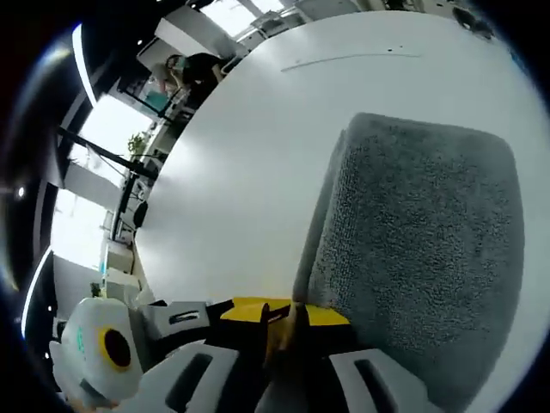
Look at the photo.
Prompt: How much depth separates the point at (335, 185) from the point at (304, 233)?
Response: 2.3 cm

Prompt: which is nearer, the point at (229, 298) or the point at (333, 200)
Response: the point at (333, 200)

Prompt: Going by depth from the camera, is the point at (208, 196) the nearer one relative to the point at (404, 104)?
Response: no

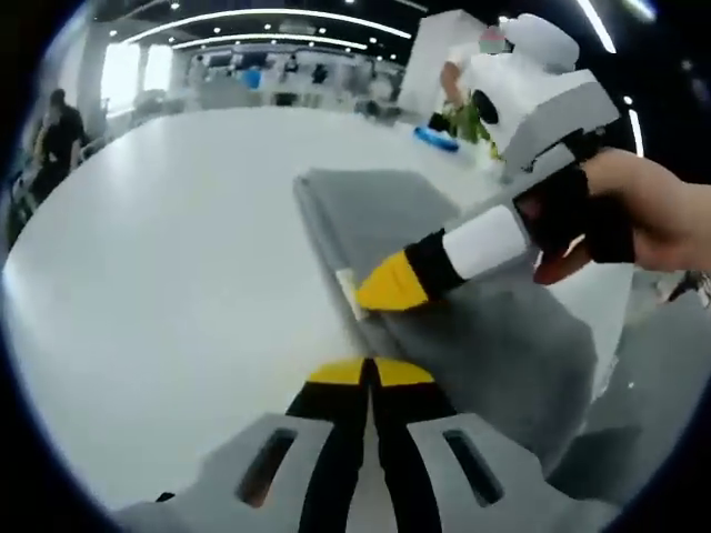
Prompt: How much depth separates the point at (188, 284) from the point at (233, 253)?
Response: 3.3 cm

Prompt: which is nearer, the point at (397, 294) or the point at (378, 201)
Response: the point at (397, 294)

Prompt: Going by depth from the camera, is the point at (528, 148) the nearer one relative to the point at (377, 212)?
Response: yes

